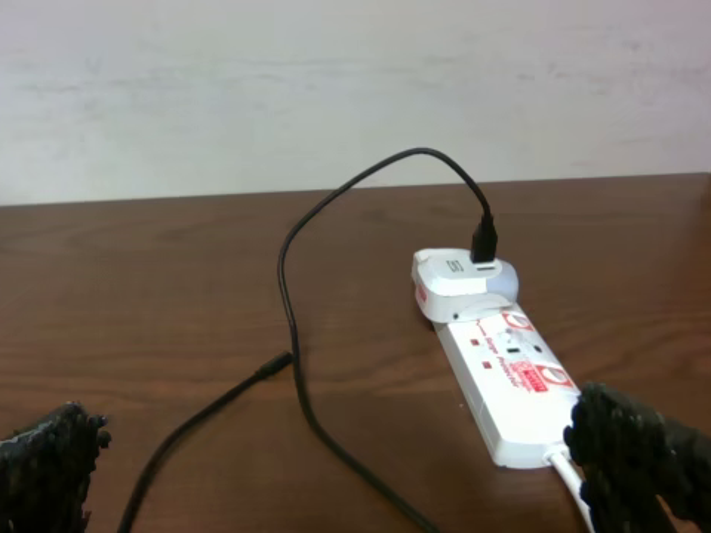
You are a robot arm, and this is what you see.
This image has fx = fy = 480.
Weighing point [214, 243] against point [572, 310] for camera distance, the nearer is point [572, 310].
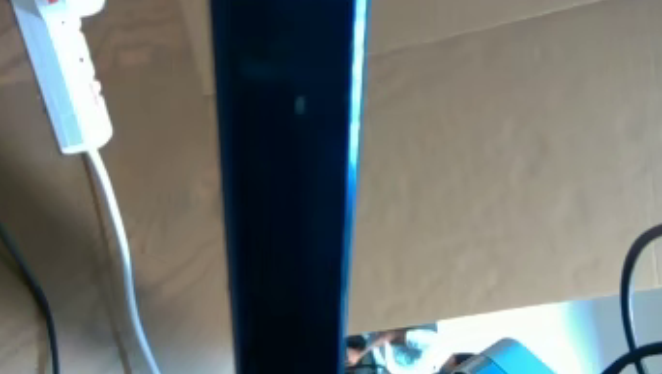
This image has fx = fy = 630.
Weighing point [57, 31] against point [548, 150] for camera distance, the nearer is point [57, 31].
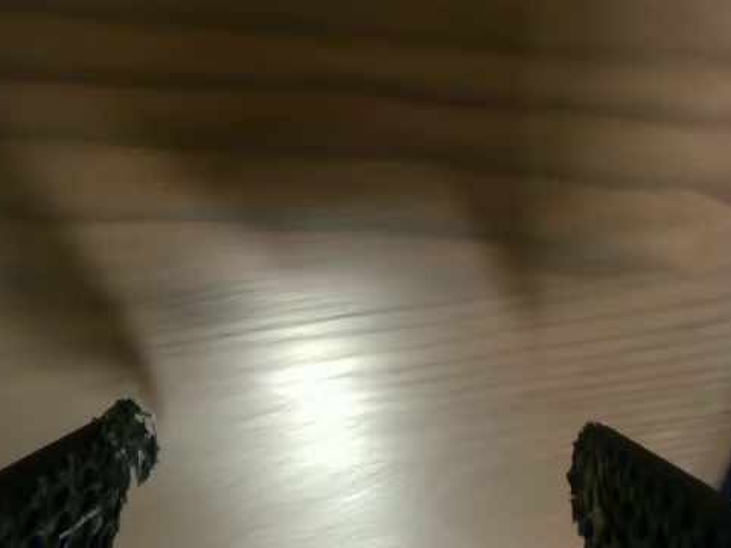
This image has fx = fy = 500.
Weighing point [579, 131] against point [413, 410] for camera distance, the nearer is point [579, 131].
